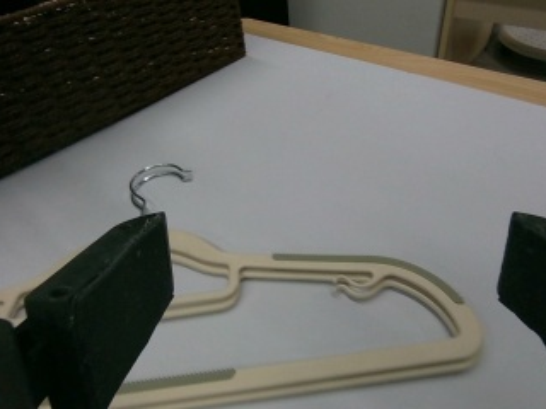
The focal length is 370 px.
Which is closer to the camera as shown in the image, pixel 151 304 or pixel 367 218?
pixel 151 304

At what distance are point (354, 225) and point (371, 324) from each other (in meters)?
0.079

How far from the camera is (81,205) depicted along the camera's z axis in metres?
0.332

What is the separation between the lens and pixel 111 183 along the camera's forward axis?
0.349 metres

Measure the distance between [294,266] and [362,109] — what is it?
0.689 feet

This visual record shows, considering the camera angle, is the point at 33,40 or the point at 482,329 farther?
the point at 33,40

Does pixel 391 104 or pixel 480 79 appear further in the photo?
pixel 480 79

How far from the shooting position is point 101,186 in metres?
0.347

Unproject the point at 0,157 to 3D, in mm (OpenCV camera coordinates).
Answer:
(-252, -44, 363)

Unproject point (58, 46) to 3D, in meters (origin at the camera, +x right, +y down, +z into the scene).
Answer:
(-0.196, -0.146, 0.356)

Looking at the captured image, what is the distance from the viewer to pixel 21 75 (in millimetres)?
348

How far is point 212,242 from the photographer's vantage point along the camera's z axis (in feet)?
0.915

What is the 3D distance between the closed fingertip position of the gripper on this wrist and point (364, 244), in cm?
15.3

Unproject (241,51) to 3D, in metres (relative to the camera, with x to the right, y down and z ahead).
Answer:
(-0.041, -0.206, 0.505)

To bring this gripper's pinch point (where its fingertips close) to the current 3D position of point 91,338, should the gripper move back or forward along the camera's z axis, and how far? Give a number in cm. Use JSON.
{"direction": "back", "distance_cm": 4.7}

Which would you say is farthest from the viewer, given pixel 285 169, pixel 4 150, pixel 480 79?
pixel 480 79

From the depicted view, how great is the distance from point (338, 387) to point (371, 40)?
5.139 feet

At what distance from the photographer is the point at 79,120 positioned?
393 millimetres

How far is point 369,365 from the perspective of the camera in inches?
7.61

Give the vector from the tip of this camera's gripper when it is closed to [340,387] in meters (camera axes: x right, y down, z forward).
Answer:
(0.018, 0.089, 0.079)

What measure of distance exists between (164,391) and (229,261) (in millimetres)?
87

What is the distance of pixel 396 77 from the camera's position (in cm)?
42.2

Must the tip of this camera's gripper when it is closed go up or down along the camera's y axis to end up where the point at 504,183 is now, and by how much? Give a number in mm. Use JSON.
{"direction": "up", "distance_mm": 23}

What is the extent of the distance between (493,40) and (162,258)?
2.158 m

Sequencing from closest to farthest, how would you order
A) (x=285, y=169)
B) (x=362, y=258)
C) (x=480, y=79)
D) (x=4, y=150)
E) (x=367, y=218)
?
(x=362, y=258)
(x=367, y=218)
(x=285, y=169)
(x=4, y=150)
(x=480, y=79)

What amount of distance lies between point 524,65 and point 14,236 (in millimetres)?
1928

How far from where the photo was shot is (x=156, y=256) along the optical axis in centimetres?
8.3
